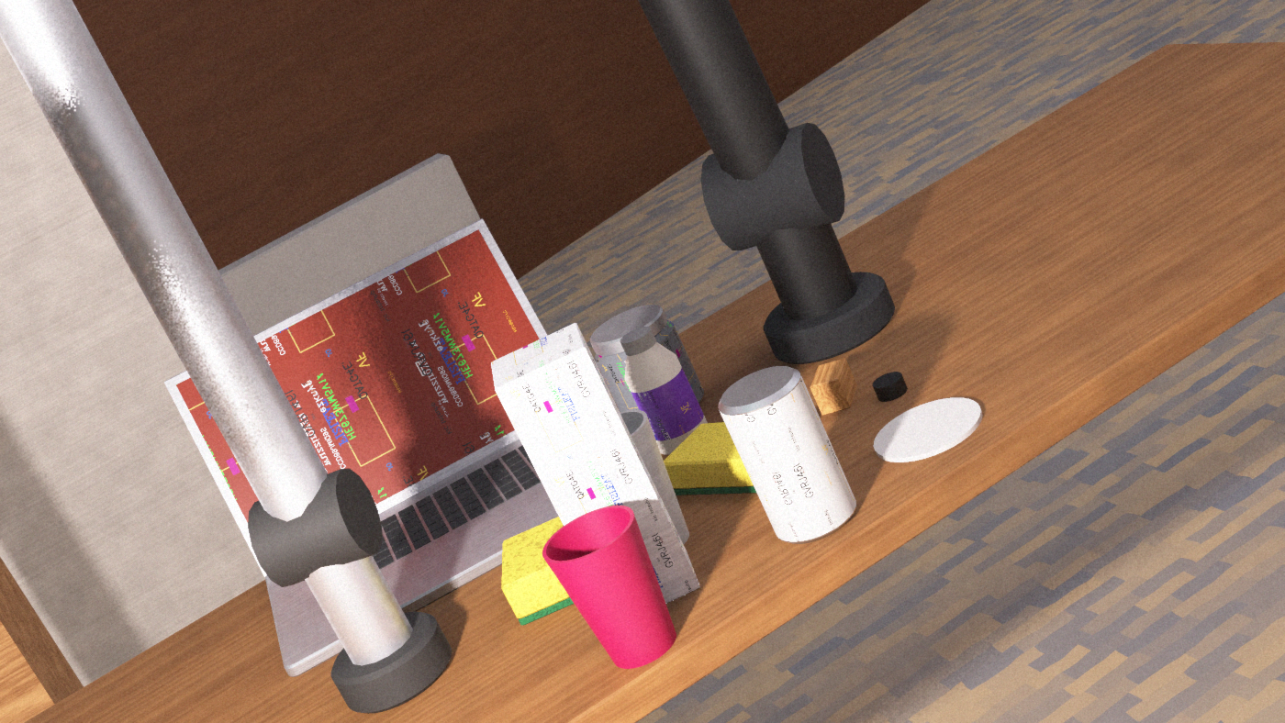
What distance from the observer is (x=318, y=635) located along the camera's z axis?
1.47 m

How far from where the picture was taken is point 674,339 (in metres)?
1.59

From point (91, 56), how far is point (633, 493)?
49.3cm

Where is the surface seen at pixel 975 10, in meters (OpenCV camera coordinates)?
(1.038, -1.095, 5.290)

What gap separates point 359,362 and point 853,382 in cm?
51.9

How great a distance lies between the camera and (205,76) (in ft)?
13.65

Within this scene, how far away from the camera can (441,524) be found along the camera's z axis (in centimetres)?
158.1

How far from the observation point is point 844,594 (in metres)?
2.43

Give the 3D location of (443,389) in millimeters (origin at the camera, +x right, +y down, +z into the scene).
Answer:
(-200, 28, 1706)

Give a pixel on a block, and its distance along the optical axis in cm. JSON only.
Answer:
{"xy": [833, 386], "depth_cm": 145.3}

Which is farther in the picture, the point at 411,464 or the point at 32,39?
the point at 411,464

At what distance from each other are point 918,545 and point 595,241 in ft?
7.89

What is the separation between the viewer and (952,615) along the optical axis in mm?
2261

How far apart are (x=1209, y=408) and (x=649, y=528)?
1.46m

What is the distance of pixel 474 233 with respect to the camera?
68.49 inches

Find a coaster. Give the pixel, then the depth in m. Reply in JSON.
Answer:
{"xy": [928, 429], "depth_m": 1.348}

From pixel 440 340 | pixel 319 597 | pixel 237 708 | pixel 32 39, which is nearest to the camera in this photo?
pixel 32 39

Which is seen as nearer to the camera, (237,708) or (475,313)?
(237,708)

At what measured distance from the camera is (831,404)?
1.46m
